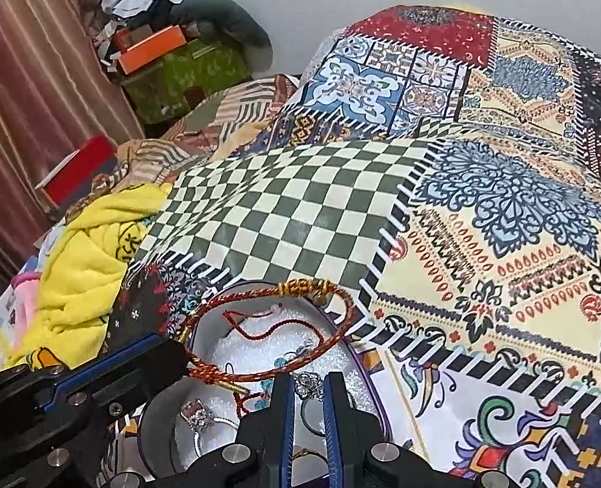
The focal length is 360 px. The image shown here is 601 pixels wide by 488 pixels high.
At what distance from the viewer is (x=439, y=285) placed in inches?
6.23

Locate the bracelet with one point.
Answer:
(296,292)

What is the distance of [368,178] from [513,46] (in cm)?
50.0

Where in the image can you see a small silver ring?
[309,384]

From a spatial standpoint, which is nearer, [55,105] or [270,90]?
[270,90]

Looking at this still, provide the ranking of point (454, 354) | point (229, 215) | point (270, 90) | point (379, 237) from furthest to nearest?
point (270, 90), point (229, 215), point (379, 237), point (454, 354)

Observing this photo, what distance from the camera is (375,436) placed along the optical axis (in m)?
0.079

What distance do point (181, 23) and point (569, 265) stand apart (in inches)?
61.53

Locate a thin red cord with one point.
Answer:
[256, 337]

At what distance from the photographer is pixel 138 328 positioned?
0.215m

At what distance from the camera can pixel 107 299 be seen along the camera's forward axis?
1.219 ft

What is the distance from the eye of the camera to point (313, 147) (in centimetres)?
26.3

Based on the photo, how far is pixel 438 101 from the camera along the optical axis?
441 millimetres

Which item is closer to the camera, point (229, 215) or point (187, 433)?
point (187, 433)

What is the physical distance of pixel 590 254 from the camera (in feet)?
0.450

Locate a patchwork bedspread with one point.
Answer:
(514, 238)

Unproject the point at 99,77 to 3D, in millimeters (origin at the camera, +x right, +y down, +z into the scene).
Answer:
(-961, -851, 1404)

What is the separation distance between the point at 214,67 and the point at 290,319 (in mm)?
1553

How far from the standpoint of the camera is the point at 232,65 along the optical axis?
1502 mm

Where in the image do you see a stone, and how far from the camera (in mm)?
(199, 415), 133 mm

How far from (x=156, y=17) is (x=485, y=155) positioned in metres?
1.495

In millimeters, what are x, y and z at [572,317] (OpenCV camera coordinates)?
(120, 27, 121)
